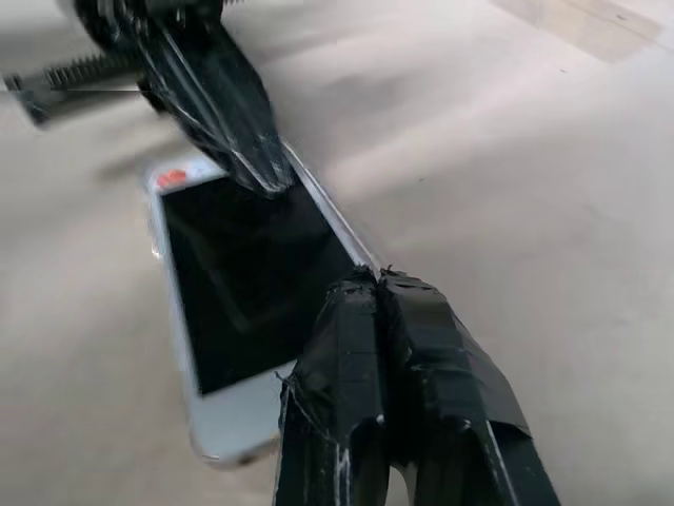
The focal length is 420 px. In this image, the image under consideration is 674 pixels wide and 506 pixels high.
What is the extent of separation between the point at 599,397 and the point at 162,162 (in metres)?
0.167

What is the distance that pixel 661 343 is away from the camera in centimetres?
10.8

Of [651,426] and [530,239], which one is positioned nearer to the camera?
[651,426]

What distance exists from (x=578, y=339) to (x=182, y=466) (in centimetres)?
10.7

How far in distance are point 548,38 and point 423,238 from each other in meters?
0.158

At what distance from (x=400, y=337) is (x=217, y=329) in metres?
0.069

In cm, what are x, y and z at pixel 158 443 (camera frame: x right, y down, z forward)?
(-4.3, 4.8, 10.3)

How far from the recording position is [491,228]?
0.139 metres

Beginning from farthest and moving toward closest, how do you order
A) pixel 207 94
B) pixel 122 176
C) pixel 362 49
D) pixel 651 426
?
pixel 362 49 → pixel 122 176 → pixel 207 94 → pixel 651 426

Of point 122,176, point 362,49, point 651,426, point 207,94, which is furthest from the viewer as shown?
point 362,49

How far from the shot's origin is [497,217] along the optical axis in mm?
142

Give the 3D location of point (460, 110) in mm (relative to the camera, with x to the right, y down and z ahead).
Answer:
(57, -63, 182)

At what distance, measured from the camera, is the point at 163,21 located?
0.134 m

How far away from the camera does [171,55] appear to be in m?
0.131

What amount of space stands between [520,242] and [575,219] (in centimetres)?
2.2

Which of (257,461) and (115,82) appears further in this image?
(115,82)

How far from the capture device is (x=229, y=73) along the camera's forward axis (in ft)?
0.449

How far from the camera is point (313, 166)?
0.163 meters

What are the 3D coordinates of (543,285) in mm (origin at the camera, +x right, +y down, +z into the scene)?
(63, 10, 123)

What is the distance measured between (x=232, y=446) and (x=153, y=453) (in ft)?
0.065

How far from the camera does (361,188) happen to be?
154 millimetres

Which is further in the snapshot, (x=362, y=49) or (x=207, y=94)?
(x=362, y=49)

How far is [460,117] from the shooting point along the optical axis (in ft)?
0.587
